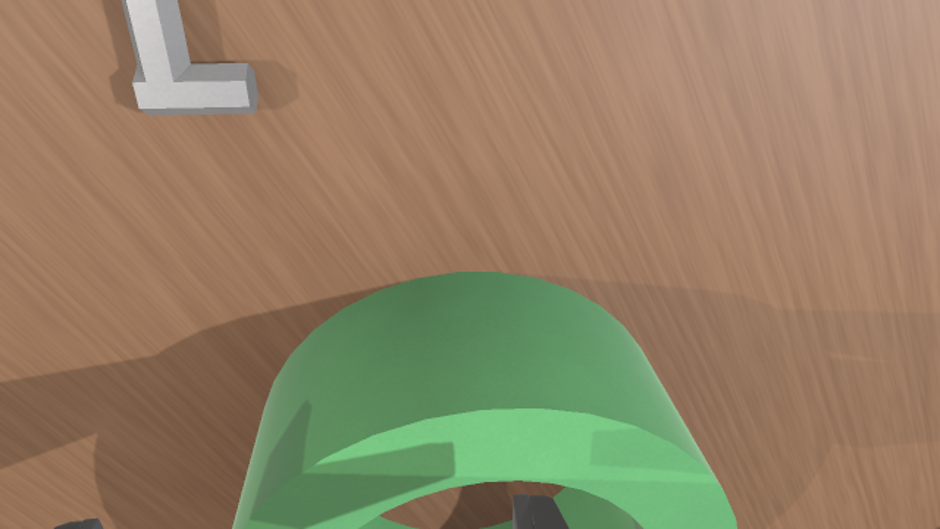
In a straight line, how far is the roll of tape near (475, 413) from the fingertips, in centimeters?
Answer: roughly 3.1 centimeters
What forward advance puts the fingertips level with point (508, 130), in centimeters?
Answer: 6.3 centimeters ahead.
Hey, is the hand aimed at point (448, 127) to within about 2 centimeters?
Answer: no
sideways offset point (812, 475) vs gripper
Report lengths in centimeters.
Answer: Should be 13.9 centimeters right.
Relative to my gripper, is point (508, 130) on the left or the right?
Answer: Easy: right.
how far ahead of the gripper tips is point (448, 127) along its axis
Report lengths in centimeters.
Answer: Around 6.2 centimeters to go.
